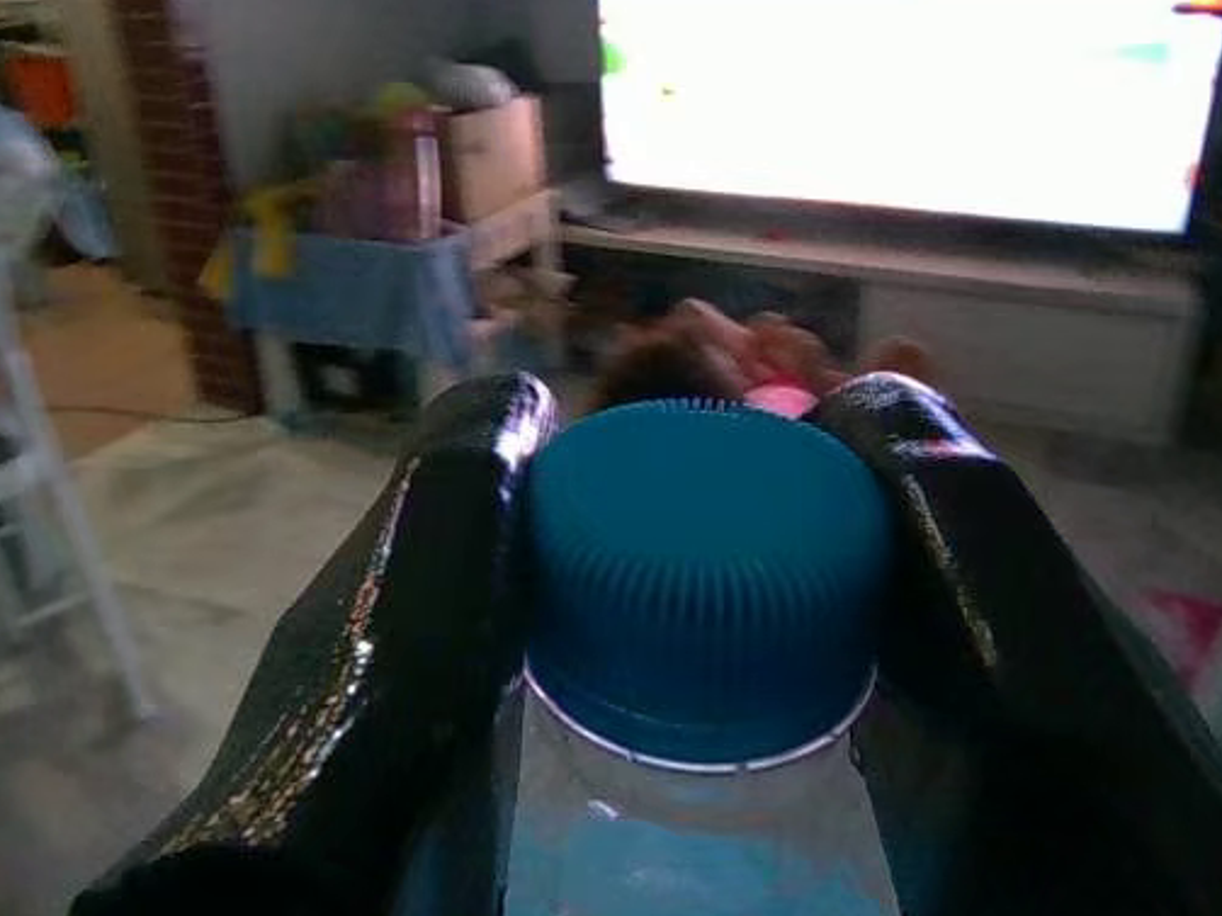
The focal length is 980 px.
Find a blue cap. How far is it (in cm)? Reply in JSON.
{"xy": [708, 535], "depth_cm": 7.1}
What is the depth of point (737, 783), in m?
0.074
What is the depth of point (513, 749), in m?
0.068
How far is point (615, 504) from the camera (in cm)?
7.4
